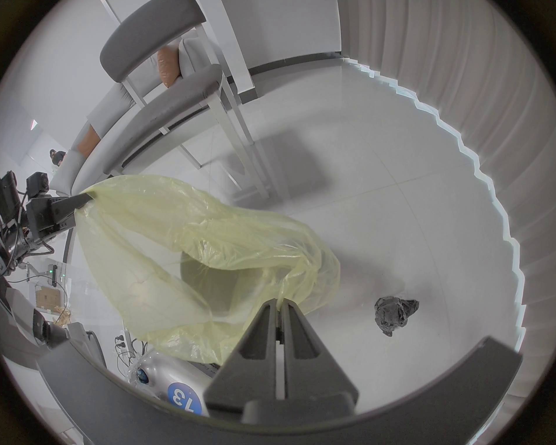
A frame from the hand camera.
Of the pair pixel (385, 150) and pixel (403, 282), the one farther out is pixel (385, 150).
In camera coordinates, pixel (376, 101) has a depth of 72 centimeters.
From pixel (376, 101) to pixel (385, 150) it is 51 centimeters.
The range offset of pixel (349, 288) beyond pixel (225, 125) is 12 centimeters.
